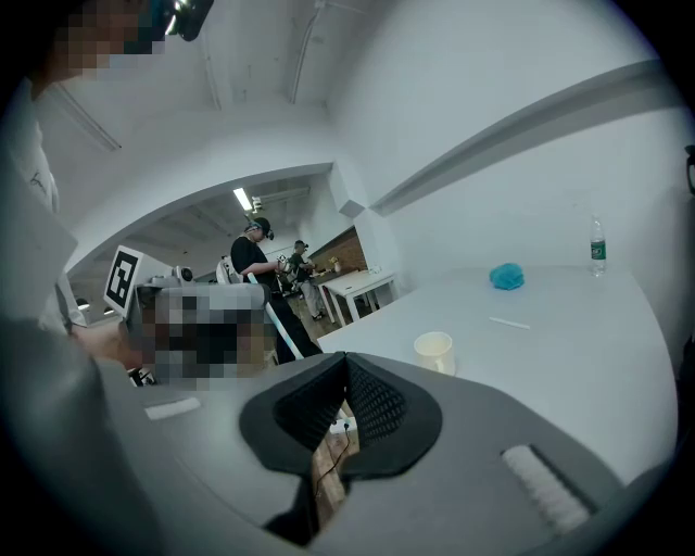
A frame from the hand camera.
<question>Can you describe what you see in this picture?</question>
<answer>I see a white table with a few objects on it beyond my dark gripper fingers, with people standing in a white-walled room in the background.</answer>
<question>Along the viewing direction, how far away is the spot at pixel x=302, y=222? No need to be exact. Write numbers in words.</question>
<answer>Eighteen feet.</answer>
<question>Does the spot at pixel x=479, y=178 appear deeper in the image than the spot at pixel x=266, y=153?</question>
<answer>No.</answer>
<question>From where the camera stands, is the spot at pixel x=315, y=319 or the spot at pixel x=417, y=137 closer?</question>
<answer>The spot at pixel x=417, y=137.</answer>
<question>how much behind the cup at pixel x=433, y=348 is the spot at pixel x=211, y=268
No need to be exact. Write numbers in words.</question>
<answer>Fifteen feet.</answer>
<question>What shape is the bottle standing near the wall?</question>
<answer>It is tall and roughly cylindrical, narrowing towards the top.</answer>
